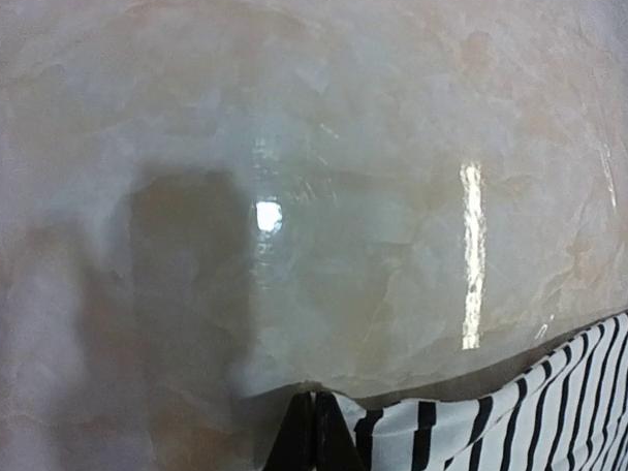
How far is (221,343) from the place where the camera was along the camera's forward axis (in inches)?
3.64

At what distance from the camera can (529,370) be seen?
0.390ft

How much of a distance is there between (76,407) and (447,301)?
4.85 inches

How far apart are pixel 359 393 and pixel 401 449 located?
0.101 ft

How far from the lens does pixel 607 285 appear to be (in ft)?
0.45

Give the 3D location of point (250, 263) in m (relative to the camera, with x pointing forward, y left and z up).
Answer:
(0.094, 0.017, -0.008)

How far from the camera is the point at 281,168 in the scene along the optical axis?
96 mm

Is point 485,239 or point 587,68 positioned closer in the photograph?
point 485,239

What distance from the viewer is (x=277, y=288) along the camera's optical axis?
96 millimetres

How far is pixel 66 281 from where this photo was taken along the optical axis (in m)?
0.08

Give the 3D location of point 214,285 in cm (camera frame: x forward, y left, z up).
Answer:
(9.2, 2.7, -1.4)

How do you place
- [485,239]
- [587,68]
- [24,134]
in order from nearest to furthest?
[24,134]
[485,239]
[587,68]

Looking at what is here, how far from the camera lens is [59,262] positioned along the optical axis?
81 mm

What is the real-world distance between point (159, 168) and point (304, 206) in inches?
1.63

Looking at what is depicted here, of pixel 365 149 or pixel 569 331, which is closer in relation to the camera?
pixel 365 149

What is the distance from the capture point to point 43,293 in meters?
0.08

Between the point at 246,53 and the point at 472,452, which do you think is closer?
the point at 246,53

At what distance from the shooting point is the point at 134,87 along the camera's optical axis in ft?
0.28

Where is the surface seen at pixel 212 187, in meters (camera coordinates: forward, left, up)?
(0.092, 0.027, 0.013)

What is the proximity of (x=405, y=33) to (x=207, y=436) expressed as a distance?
147mm

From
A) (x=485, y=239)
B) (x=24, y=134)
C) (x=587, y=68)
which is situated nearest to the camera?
(x=24, y=134)

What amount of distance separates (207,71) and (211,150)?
2.4cm

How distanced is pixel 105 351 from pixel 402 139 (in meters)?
0.11
